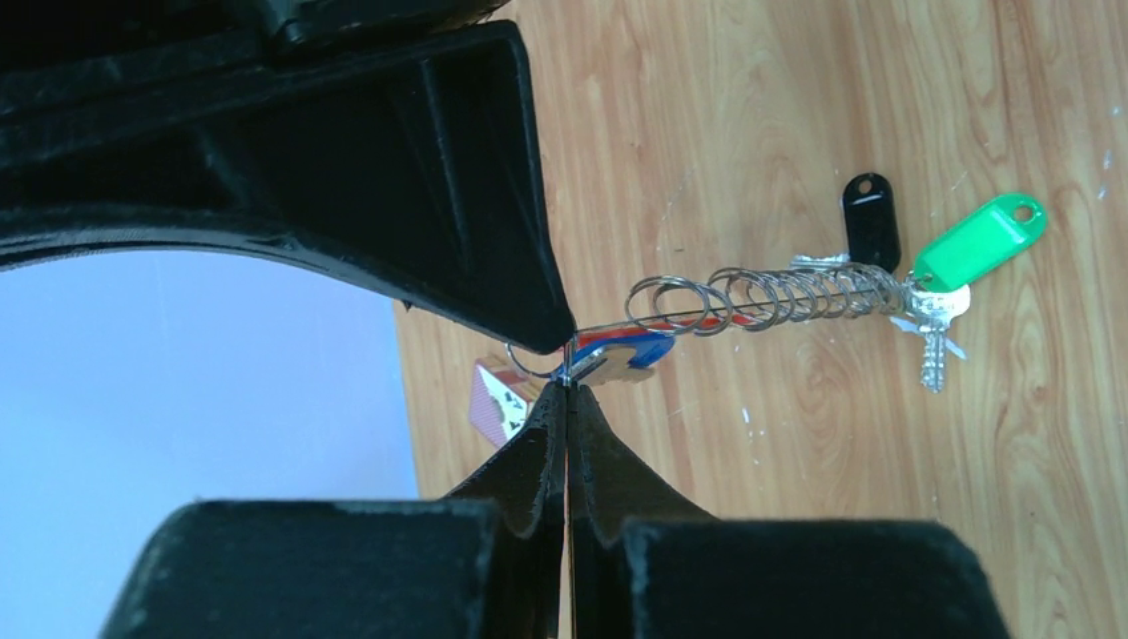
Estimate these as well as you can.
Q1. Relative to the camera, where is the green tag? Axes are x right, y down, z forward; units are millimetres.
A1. (164, -37, 219)

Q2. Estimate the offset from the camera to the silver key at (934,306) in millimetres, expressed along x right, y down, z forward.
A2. (154, -8, 243)

